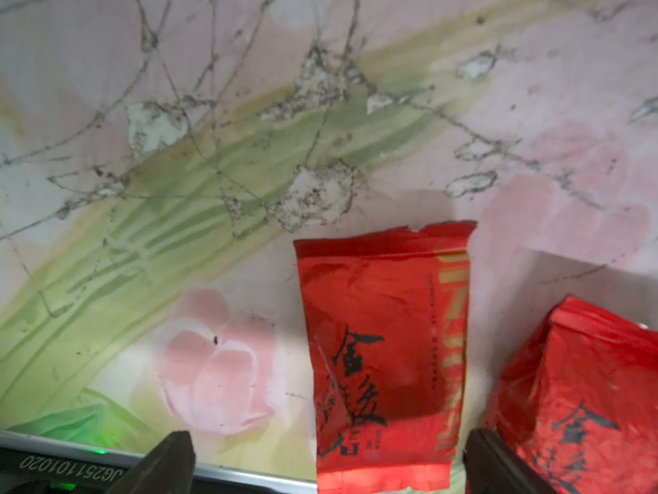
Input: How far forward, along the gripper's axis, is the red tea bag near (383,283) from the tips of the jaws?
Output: ~0.021 metres
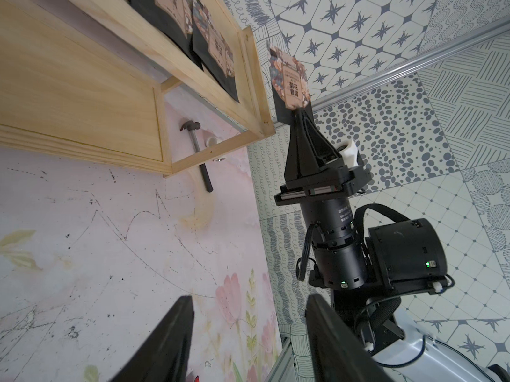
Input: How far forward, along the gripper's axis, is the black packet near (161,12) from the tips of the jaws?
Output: ~0.136 metres
